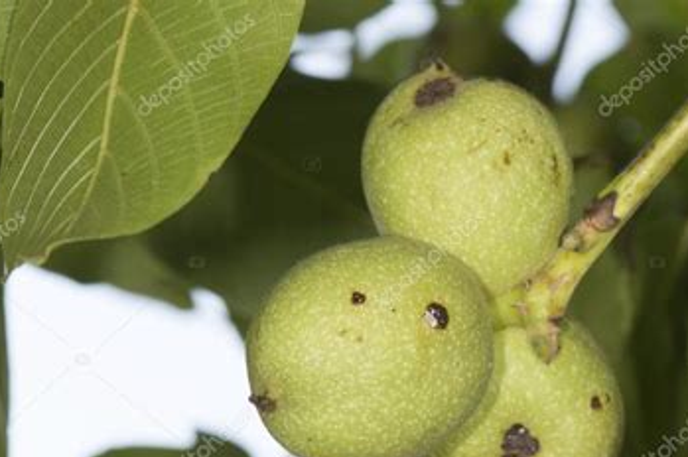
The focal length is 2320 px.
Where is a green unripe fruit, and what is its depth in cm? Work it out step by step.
Position in the image: (371, 353)
Edge pixels: (263, 416), (481, 288)
Apparent size = sqrt((481 - 263)^2 + (416 - 288)^2) = 253 px
Physical size: about 4.7 cm
Distance = focal length * physical size / apparent size = 2320 * 4.7 / 253 = 43.1 cm
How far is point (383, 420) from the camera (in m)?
0.429
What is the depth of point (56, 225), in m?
0.420
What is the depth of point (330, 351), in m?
0.428
